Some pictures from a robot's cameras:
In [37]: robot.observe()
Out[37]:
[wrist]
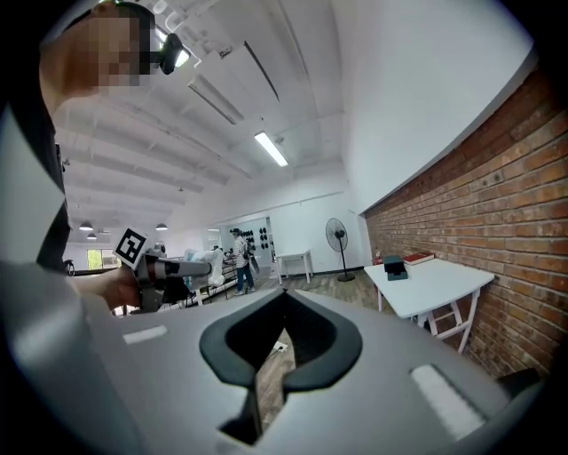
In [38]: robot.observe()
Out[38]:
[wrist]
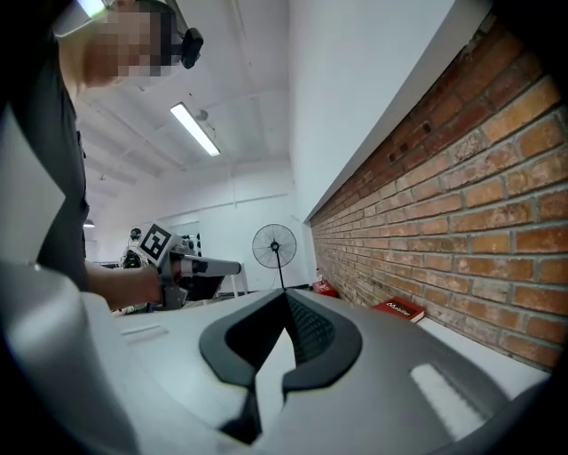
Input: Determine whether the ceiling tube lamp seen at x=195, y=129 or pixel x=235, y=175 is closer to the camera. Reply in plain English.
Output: The ceiling tube lamp seen at x=195, y=129, I think.
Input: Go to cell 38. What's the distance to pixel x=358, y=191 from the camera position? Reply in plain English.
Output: 0.75 m.
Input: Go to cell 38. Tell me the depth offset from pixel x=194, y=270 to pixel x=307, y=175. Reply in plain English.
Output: By about 1.27 m.
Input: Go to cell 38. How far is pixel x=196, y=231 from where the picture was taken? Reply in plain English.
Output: 2.96 m.
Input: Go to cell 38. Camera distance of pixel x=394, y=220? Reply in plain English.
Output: About 0.48 m.
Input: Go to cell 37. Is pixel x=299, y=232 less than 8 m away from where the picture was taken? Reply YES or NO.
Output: YES.
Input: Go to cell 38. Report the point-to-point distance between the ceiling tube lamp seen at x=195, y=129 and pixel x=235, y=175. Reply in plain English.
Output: Just about 1.54 m.
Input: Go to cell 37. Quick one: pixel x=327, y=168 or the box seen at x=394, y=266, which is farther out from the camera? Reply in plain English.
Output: It's pixel x=327, y=168.
